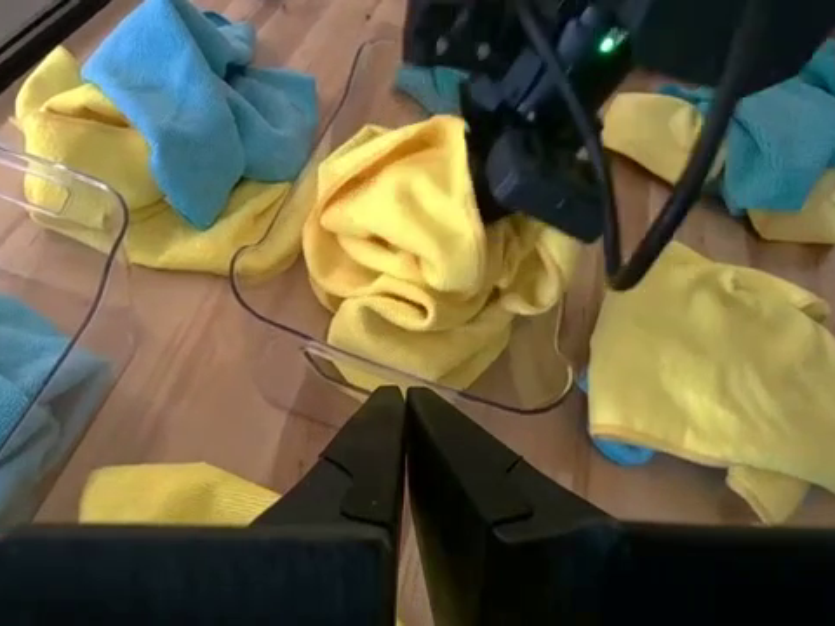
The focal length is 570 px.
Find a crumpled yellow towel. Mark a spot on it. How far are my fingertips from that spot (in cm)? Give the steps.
Where the fingertips would meet: at (409, 416), depth: about 11.0 cm
Crumpled yellow towel: at (406, 261), depth: about 31.7 cm
Ahead = object depth - fingertip depth = 31.7 - 11.0 = 20.7 cm
Right of the fingertips: about 1.7 cm
Down from the fingertips: about -5.1 cm
Distance = sqrt(ahead^2 + right^2 + down^2) = sqrt(20.7^2 + 1.7^2 + (-5.1)^2) = 21.4 cm
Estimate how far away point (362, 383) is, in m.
0.344
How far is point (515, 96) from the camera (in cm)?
26.6
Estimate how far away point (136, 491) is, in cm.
27.8
